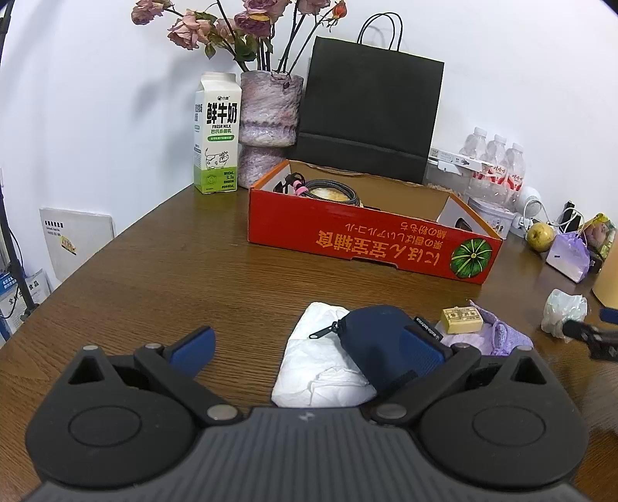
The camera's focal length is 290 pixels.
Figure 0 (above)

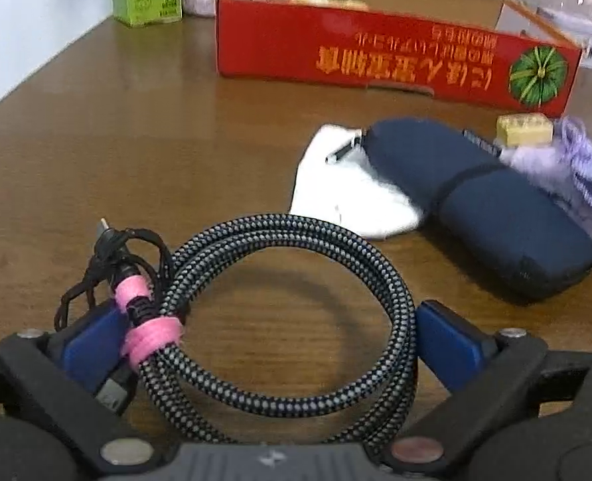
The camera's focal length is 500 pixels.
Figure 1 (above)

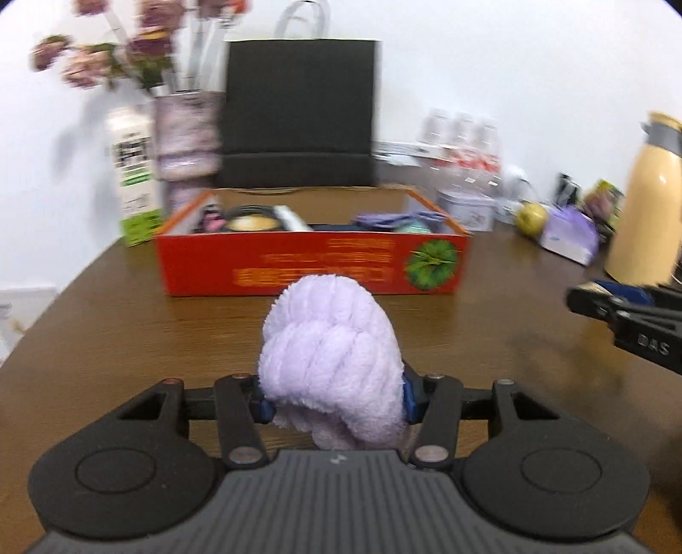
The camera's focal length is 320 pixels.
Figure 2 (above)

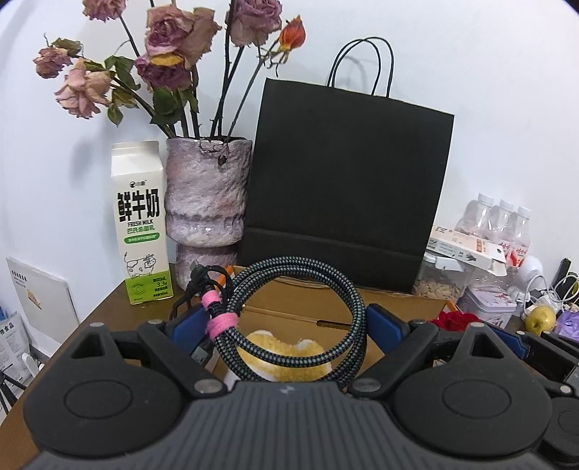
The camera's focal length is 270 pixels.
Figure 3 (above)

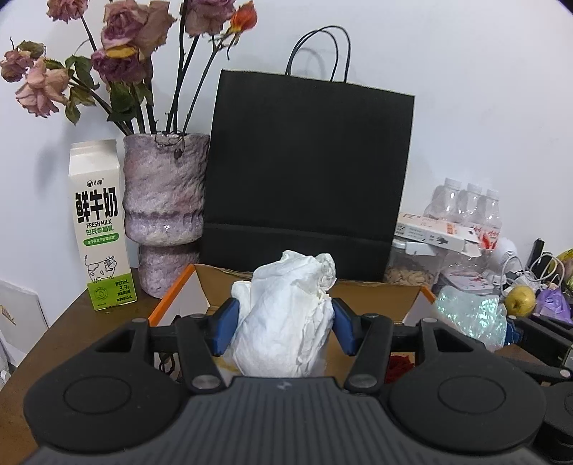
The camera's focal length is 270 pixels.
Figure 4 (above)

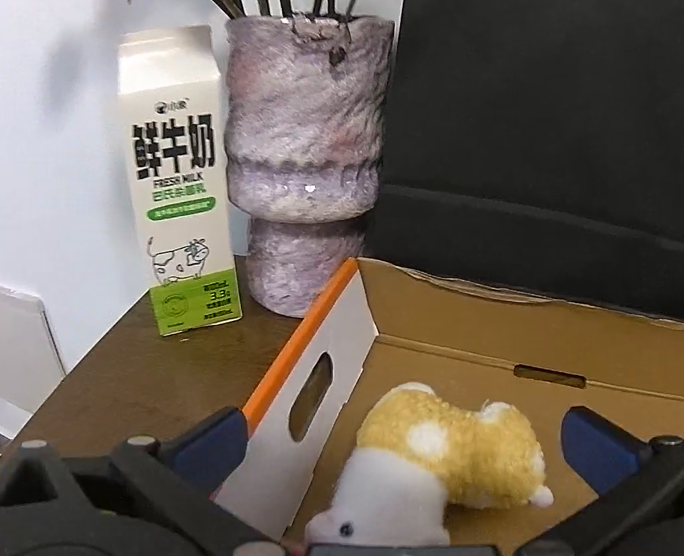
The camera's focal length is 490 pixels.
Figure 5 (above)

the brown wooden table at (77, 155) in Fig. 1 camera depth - 29.3 cm
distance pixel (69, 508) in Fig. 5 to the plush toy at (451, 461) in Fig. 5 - 19.5 cm
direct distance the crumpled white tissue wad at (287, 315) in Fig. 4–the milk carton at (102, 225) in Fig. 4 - 29.2 cm
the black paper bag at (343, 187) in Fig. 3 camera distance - 33.1 cm
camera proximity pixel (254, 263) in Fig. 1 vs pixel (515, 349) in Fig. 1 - Pixel (515, 349) in Fig. 1
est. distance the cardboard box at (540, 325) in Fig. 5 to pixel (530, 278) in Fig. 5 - 3.5 cm
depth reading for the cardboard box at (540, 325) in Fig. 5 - 33.4 cm
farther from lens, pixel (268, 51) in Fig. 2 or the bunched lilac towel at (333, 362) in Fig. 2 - Pixel (268, 51) in Fig. 2
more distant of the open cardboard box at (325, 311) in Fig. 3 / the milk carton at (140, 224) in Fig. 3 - The open cardboard box
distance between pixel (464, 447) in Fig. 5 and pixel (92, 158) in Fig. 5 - 53.2 cm
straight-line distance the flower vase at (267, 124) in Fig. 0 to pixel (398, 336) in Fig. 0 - 44.4 cm
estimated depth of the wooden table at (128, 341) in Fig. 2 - 24.4 cm
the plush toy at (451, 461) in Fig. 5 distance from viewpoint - 22.5 cm
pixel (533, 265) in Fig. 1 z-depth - 19.6 cm
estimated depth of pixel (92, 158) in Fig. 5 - 53.6 cm
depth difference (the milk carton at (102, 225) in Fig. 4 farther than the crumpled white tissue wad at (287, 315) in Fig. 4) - 16.1 cm
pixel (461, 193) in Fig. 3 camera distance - 42.3 cm
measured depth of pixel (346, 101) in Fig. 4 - 28.9 cm
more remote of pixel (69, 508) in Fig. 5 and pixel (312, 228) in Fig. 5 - Pixel (312, 228) in Fig. 5
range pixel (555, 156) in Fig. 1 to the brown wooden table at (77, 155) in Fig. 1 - 28.9 cm
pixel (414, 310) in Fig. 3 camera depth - 35.4 cm
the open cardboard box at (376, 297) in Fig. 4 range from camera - 34.9 cm
